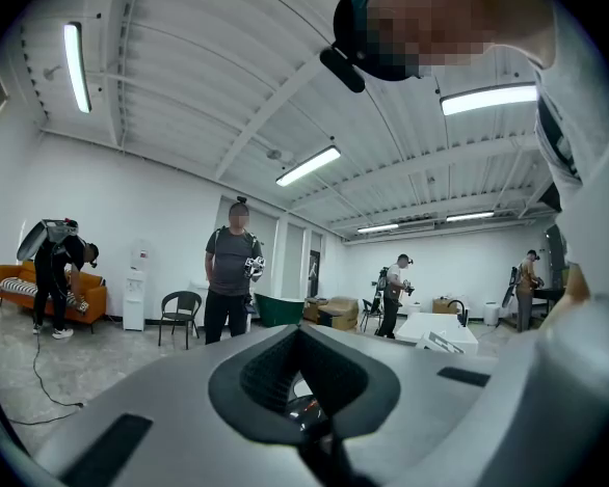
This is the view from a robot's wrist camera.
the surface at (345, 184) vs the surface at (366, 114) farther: surface at (345, 184)
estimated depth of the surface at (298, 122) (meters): 1.69
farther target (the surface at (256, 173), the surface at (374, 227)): surface at (374, 227)
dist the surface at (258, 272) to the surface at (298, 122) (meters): 1.86
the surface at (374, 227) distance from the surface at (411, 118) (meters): 2.95
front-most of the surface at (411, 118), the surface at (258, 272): surface at (258, 272)
